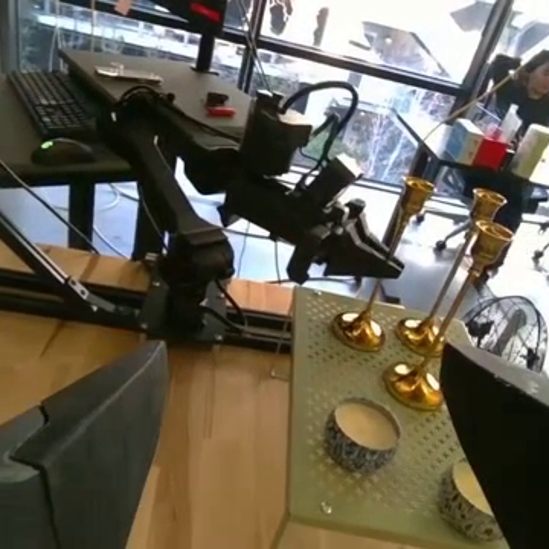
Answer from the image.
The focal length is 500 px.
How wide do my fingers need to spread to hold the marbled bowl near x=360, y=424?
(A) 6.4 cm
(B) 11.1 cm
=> (A) 6.4 cm
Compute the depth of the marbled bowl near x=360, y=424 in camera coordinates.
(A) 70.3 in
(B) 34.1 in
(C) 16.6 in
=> (C) 16.6 in
